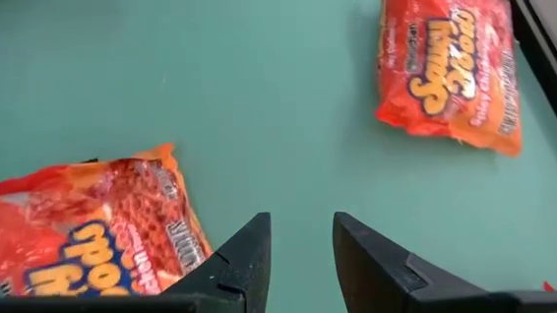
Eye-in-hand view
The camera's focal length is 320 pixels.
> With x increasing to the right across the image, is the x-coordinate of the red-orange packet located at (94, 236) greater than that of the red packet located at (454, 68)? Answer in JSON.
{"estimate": "no"}
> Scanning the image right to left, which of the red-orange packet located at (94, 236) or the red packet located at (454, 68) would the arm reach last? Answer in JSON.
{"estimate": "the red-orange packet"}
